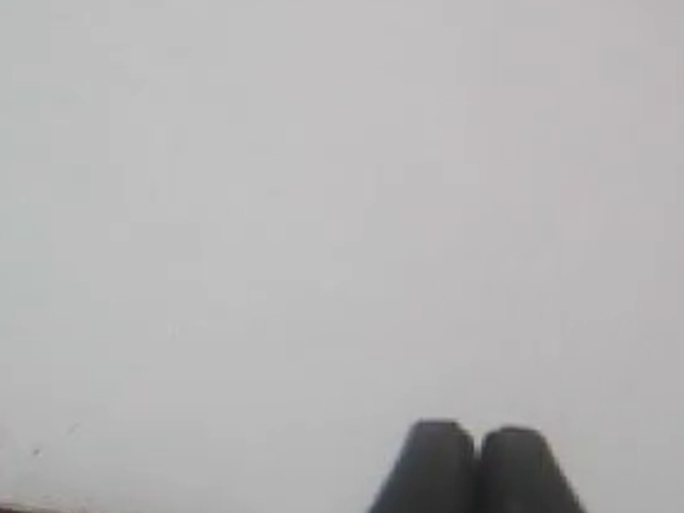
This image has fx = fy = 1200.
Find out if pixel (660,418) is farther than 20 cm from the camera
yes

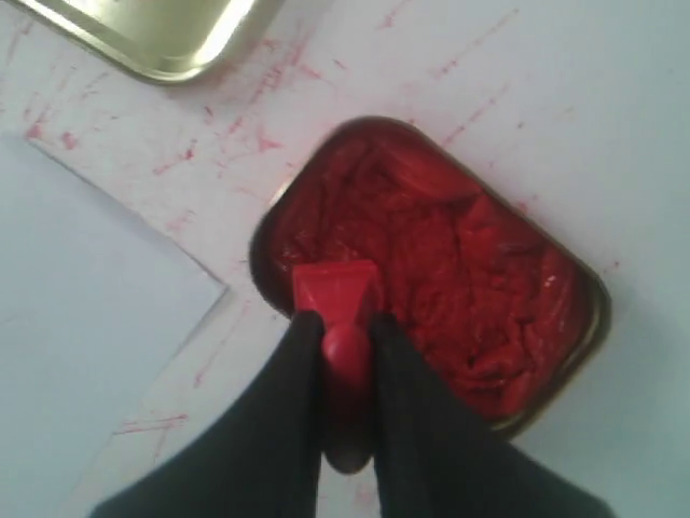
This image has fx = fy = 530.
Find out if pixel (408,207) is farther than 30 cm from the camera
no

